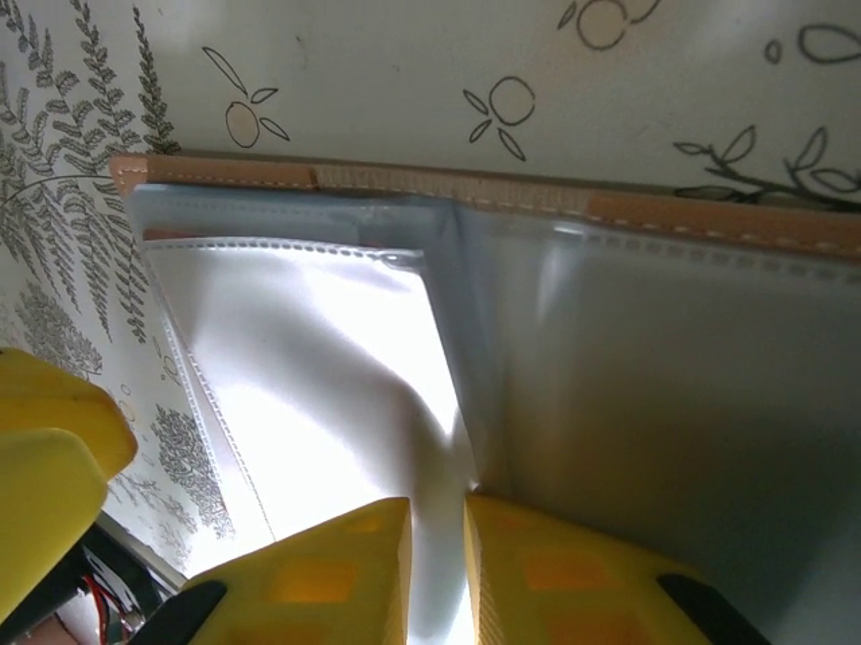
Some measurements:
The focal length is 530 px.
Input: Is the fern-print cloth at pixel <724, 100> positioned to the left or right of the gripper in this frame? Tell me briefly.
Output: The fern-print cloth at pixel <724, 100> is positioned to the gripper's right.
